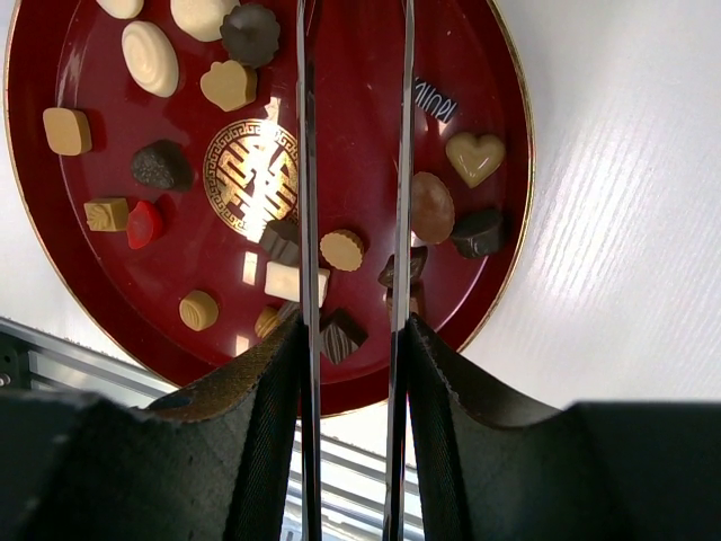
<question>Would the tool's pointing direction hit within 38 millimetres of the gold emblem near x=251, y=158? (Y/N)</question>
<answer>N.</answer>
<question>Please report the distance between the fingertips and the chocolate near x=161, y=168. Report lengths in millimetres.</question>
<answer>~171 millimetres.</answer>
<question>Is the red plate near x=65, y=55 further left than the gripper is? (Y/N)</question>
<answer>Y.</answer>
